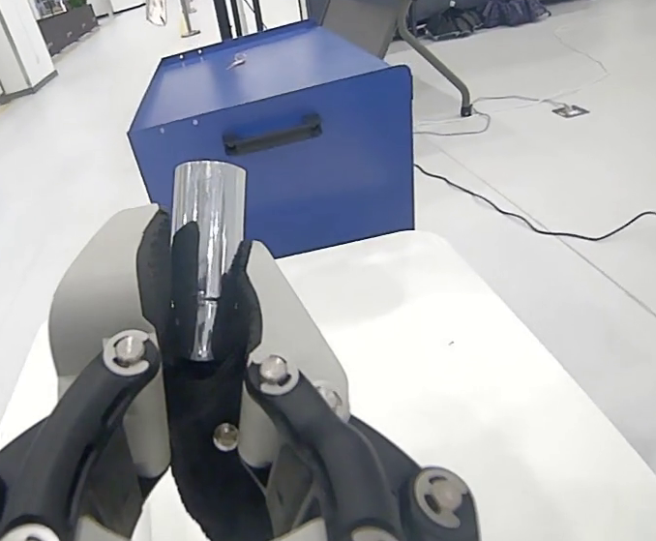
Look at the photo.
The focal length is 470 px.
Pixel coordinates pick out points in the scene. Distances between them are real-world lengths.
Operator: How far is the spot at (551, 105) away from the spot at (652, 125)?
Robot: 46.7 cm
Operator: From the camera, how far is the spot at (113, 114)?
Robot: 365.1 cm
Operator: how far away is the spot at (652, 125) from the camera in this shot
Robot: 227.5 cm
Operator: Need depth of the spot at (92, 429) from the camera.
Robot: 7.2 cm
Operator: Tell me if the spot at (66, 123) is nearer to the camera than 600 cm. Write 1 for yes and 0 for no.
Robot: 1
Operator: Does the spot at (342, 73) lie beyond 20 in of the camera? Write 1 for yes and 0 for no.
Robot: 1
